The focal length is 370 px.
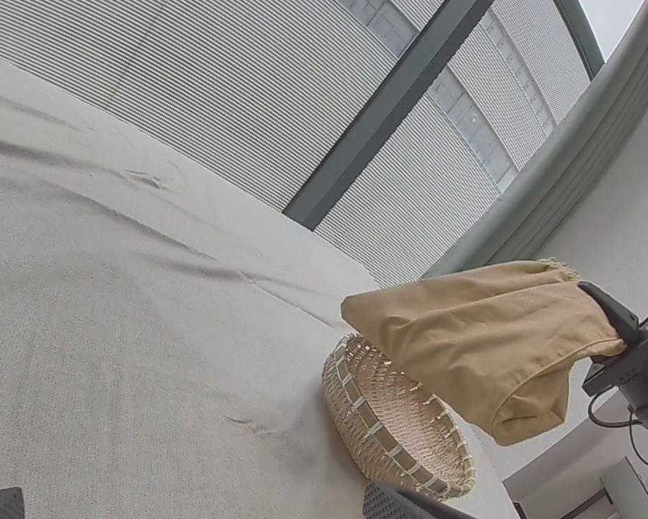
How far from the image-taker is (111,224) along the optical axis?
1.437ft

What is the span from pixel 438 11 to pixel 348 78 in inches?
18.55

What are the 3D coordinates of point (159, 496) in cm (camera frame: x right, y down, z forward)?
(-11.0, 17.6, 21.4)

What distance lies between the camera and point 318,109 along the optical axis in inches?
54.39

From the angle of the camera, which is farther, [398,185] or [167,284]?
[398,185]

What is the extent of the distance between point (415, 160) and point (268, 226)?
79.9 centimetres

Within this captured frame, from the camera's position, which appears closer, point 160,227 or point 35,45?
point 160,227

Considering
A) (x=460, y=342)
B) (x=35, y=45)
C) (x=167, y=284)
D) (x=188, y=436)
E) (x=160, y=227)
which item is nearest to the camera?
(x=188, y=436)

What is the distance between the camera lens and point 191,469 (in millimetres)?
255

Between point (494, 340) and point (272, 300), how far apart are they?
382mm

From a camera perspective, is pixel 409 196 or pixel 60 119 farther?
pixel 409 196

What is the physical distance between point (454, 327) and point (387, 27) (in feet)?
4.407

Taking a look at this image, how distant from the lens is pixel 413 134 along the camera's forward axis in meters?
1.462

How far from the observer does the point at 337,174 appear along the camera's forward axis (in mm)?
1419

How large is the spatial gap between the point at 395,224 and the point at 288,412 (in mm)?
1327

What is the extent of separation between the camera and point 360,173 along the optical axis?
143.0cm

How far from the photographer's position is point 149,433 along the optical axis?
24.9 cm

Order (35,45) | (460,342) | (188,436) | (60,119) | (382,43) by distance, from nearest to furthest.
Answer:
(188,436), (460,342), (60,119), (35,45), (382,43)

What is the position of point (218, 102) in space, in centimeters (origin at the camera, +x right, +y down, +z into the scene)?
(-33.0, -54.9, 119.3)

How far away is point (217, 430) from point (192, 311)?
0.168 m

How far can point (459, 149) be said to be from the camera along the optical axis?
5.195 feet

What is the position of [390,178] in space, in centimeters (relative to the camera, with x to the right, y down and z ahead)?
(27.3, -32.2, 152.5)

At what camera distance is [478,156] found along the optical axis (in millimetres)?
1642
